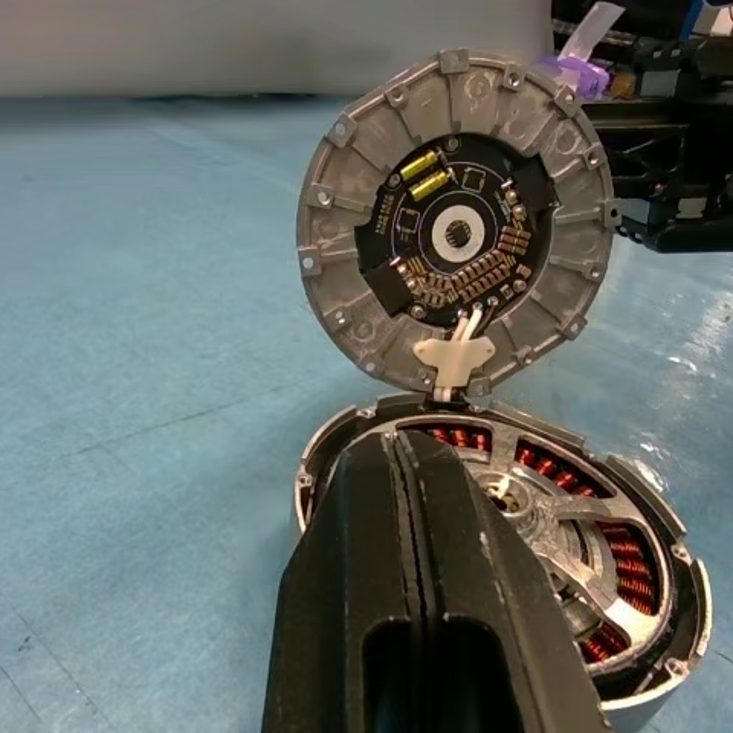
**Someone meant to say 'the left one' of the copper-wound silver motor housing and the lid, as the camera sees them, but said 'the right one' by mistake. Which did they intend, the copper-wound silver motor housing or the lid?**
the lid

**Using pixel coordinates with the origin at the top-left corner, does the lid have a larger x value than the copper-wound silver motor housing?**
no

